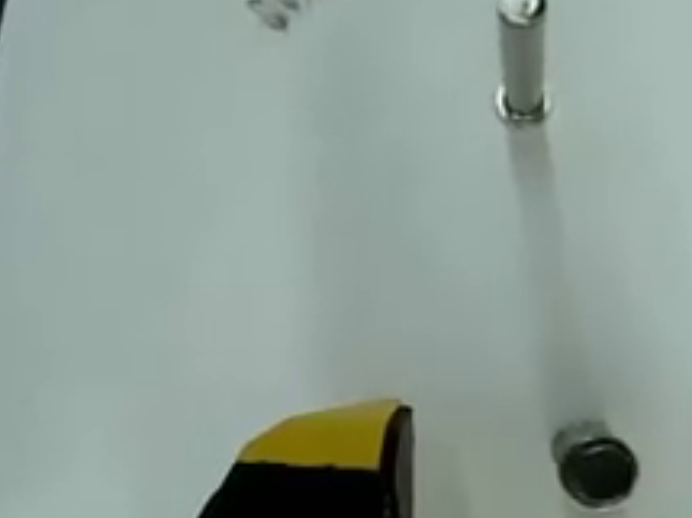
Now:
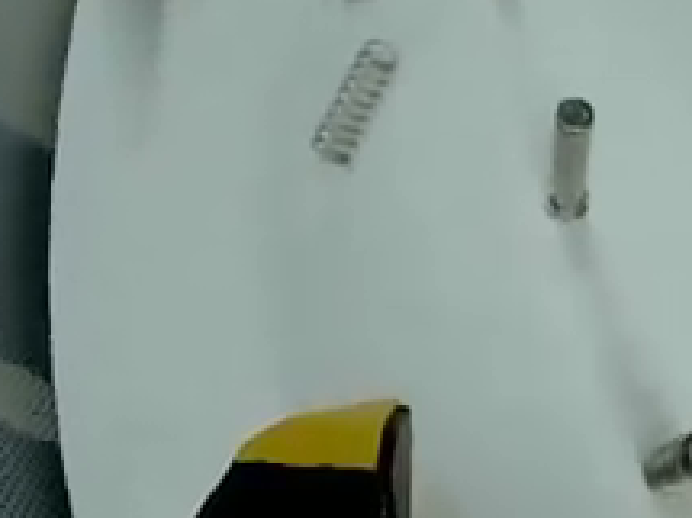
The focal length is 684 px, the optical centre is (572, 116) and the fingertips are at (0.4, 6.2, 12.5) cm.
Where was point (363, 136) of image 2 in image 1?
out of view
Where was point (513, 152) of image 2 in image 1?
[475, 36]
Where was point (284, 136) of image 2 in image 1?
out of view
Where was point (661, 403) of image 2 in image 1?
[609, 348]
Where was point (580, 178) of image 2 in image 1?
[537, 78]
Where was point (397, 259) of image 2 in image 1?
[321, 146]
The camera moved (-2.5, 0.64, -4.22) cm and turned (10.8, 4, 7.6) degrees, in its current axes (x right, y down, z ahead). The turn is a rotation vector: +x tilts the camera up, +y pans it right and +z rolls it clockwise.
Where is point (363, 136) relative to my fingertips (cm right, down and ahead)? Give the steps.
In image 1: out of view, so can't triangulate
Depth ≈ 25.5 cm
Right of the camera ≈ -8.1 cm
Down from the camera ≈ 0.8 cm
Offset = (right, down, depth) - fingertips = (-8.1, 0.8, 25.5) - (0.4, 6.2, 12.5) = (-8.5, -5.4, 13.0) cm
Would the fingertips close on that exact spot? no
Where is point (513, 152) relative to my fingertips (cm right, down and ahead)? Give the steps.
In image 1: (475, 36)
Lens distortion: small
Corrected for the turn = (475, 36) rotated by (-10.8, -4, -7.6) degrees = (425, 182)
Disparity in x = 425 - 513 = -88 px
Pixels from centre = 425 - 572 = -147 px
Depth = (focal length × move right - pixels from centre × move ahead) / disparity = (684 × (-2.5) - (-147) × (-4.22)) / (-88) = (-1710 - 620.34) / (-88) = -2330.34 / (-88) = 26.5 cm
Right of the camera = (x - centre x) × depth / focal length = (513 - 572) × 26.5 / 684 = -2.3 cm
Down from the camera = (y - centre y) × depth / focal length = (152 - 116) × 26.5 / 684 = 1.4 cm
Offset = (right, down, depth) - fingertips = (-2.3, 1.4, 26.5) - (0.4, 6.2, 12.5) = (-2.7, -4.8, 14.0) cm
Would the fingertips close on that exact spot? no
